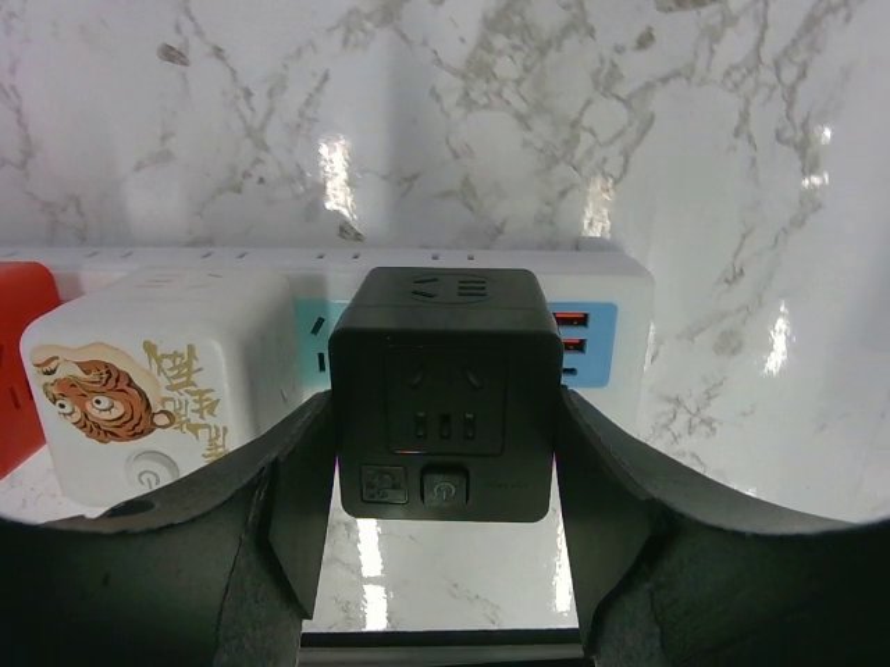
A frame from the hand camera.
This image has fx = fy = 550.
### Taking the dark adapter plug as the fixed target, in which direction, right or left, must the orange cube adapter travel within the frame?
[a] right [b] left
[a] right

### Would advancing the gripper 3 inches along its pointing direction leave the fingertips short of the point level with the orange cube adapter?
[a] Yes [b] No
[b] No

